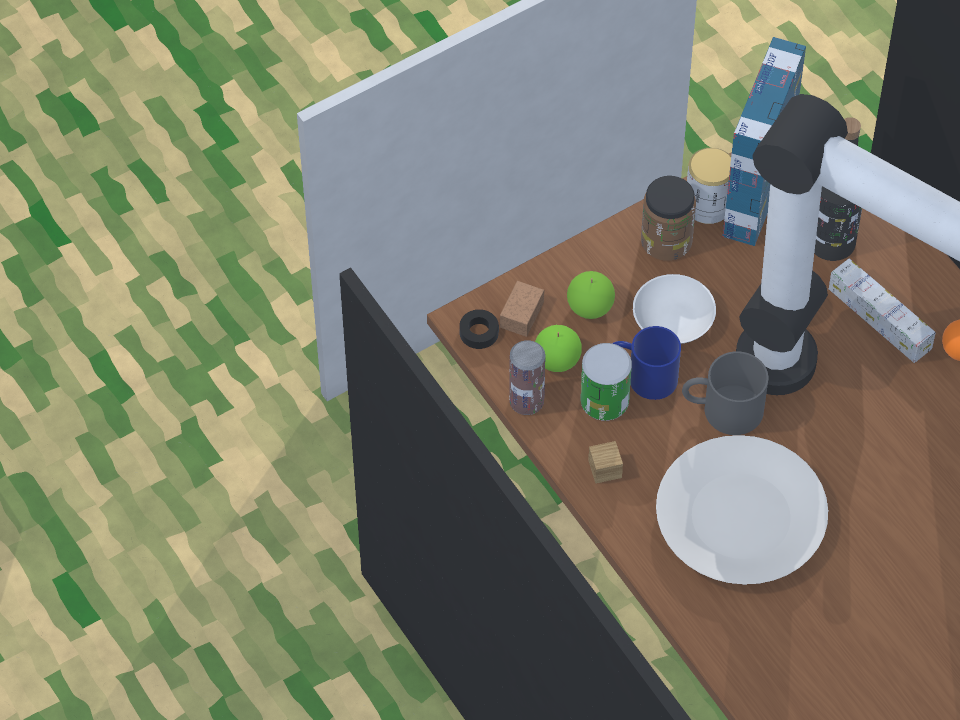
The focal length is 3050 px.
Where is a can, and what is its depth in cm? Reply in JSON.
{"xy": [709, 183], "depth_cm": 474.1}
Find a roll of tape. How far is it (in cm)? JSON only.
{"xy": [479, 338], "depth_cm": 469.3}
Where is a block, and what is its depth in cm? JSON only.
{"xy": [605, 462], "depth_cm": 454.6}
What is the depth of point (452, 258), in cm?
537.0
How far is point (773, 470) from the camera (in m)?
4.574
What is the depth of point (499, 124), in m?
5.131
